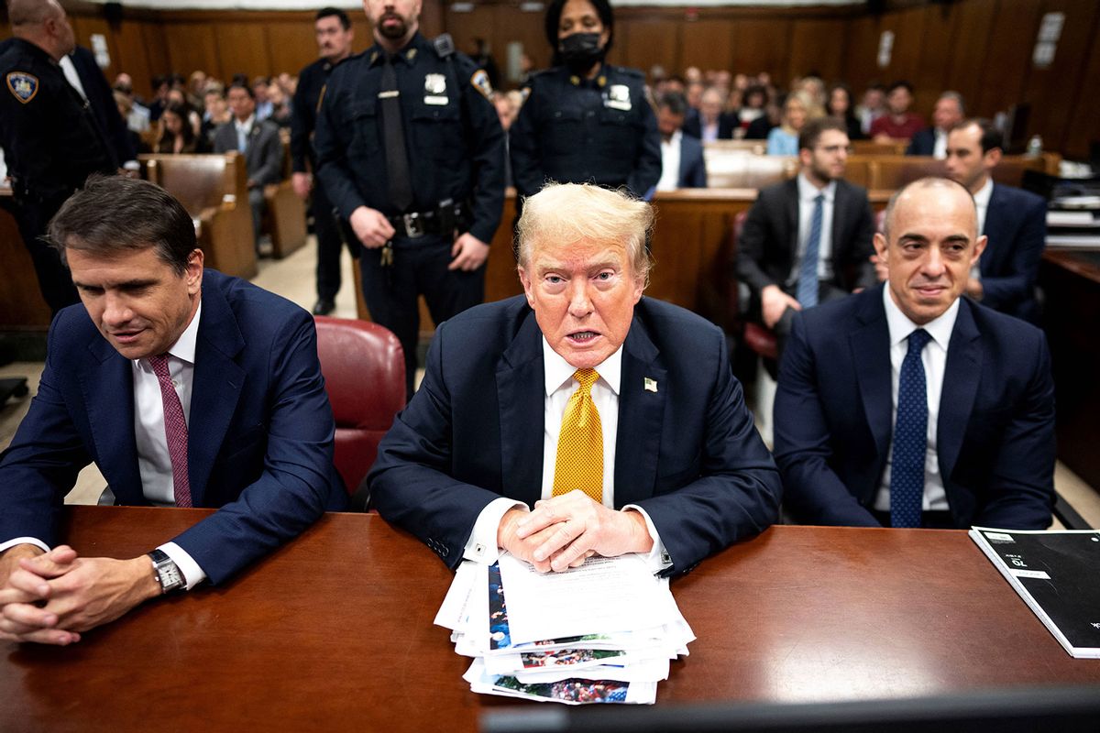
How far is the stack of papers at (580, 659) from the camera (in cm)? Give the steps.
Edges: (435, 624), (689, 625)
True size ≈ 36.5 cm
Apparent size = sqrt((689 - 435)^2 + (625 - 624)^2) = 254 px
Focal length ≈ 710 px
Distance from the camera = focal length * true size / apparent size = 710 * 36.5 / 254 = 102.0 cm
